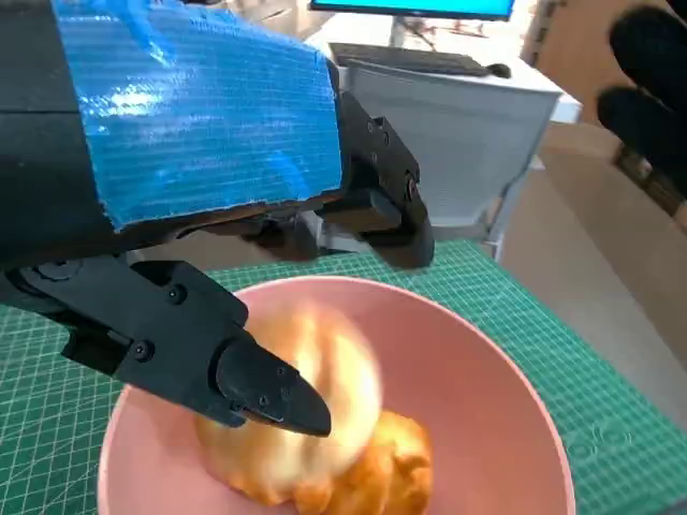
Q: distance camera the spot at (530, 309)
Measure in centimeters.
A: The spot at (530, 309) lies at roughly 42.7 cm from the camera.
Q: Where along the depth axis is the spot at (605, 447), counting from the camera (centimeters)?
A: From where the picture was taken, the spot at (605, 447) is about 30.0 cm away.
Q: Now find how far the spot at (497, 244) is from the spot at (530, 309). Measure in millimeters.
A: The straight-line distance between the spot at (530, 309) and the spot at (497, 244) is 774 mm.
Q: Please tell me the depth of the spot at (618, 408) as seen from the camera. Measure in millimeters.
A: The z-distance from the camera to the spot at (618, 408) is 331 mm.
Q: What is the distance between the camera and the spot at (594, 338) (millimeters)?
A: In this image, the depth of the spot at (594, 338) is roughly 1425 mm.
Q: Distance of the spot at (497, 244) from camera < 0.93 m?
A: no
